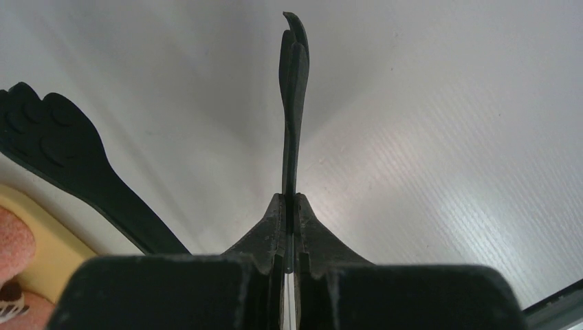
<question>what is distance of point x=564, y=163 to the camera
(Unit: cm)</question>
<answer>18.1 cm</answer>
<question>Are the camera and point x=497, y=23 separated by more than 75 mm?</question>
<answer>yes</answer>
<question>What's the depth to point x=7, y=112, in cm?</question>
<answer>9.8 cm</answer>
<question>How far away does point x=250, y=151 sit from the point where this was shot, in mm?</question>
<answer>171 mm</answer>
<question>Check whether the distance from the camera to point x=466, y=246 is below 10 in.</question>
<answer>yes</answer>
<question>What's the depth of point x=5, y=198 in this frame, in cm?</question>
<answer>16.9 cm</answer>
